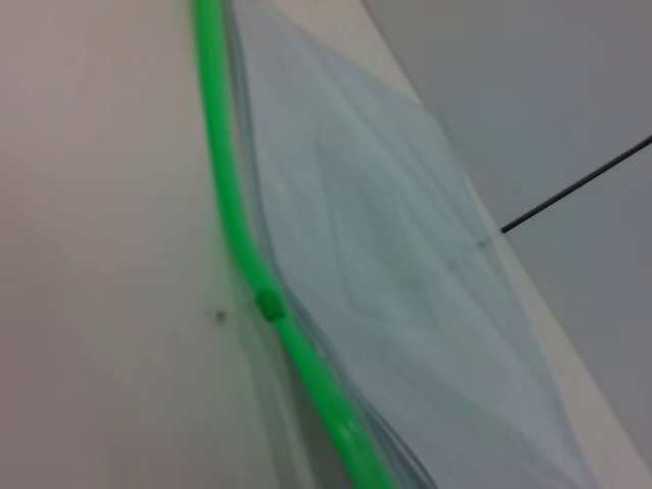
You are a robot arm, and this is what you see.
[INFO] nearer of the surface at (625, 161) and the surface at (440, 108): The surface at (625, 161).
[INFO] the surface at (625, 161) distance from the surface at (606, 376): 0.159 metres.
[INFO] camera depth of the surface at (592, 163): 0.440 metres.
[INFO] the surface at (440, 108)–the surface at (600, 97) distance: 0.121 metres.
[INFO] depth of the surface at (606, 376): 0.463 metres.
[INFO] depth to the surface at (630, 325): 0.449 metres.
